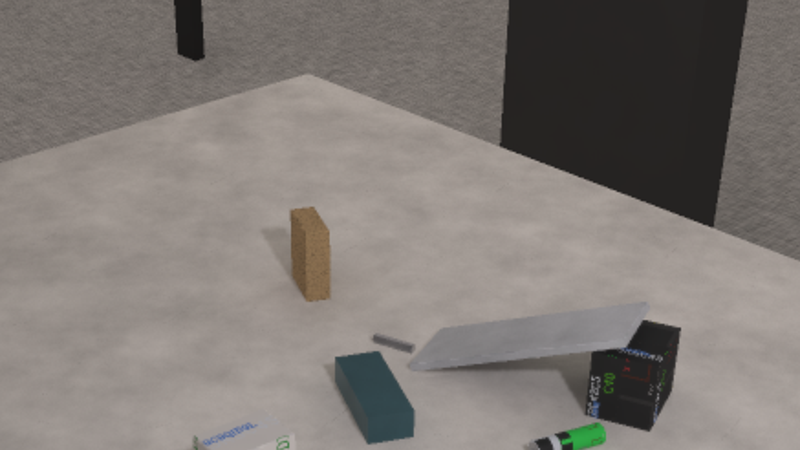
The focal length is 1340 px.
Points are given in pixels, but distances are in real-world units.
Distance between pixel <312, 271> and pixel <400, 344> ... 10.1 cm
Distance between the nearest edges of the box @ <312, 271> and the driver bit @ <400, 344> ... 7.1 cm
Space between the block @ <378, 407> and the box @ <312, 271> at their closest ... 11.8 cm
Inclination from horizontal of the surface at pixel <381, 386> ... 0°
